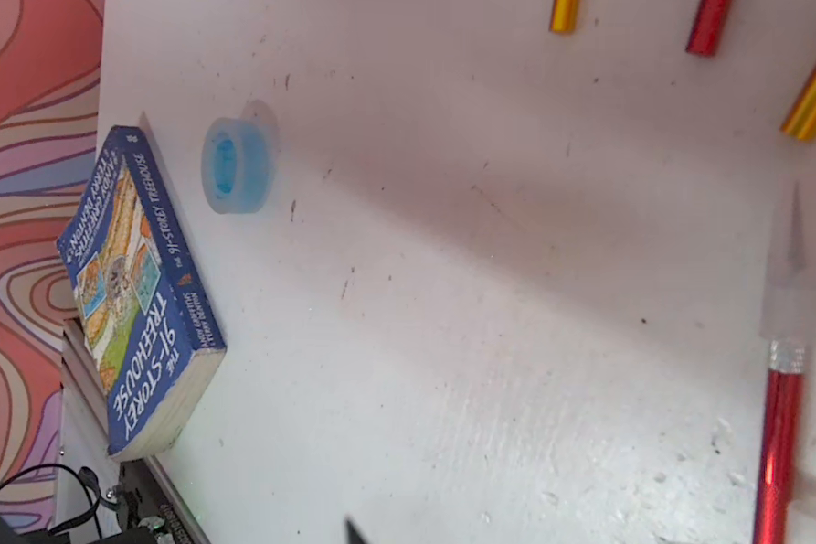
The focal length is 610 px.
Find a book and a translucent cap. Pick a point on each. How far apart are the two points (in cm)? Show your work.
Book: at (154, 343), depth ≈ 41.7 cm
Translucent cap: at (807, 214), depth ≈ 15.6 cm
Gap in the image plane ≈ 26.4 cm
Depth gap = 41.7 - 15.6 = 26.1 cm
Straight-line distance = sqrt(gap in the image plane^2 + depth gap^2) = sqrt(26.4^2 + 26.1^2) = 37.1 cm
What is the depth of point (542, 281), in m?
0.216
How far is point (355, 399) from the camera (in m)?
0.296
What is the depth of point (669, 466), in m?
0.185
